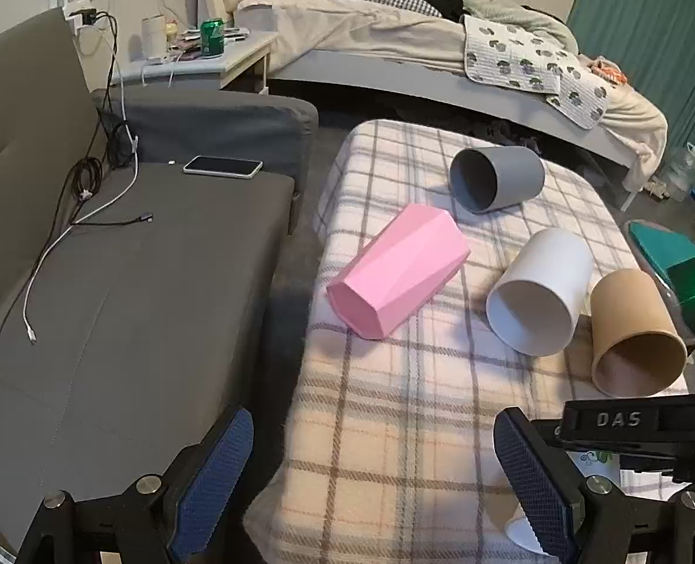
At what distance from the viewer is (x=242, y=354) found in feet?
1.56

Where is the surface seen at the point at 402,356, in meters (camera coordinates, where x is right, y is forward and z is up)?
(0.038, 0.250, -0.052)

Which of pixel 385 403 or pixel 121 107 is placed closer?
pixel 385 403

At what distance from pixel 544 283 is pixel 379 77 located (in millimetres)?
1290

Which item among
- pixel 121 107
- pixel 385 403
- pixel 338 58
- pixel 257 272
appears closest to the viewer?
pixel 385 403

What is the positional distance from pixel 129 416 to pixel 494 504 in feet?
1.38

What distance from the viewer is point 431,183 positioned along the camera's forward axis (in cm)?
40.4

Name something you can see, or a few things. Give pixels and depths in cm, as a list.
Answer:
- grey sofa [109,289]: 49.3 cm

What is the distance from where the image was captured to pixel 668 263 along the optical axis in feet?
1.53

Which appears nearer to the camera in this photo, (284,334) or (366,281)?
(366,281)

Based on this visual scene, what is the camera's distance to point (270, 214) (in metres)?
0.65

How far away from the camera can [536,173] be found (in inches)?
14.22

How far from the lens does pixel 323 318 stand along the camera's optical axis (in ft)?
0.87

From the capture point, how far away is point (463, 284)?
0.998 ft

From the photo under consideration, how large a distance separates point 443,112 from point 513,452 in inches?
72.55

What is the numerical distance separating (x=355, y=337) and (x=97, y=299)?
0.46 meters

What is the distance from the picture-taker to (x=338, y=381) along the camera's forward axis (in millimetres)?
233

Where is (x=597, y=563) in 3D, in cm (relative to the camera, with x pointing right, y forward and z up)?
(4.7, 4.0, -5.2)
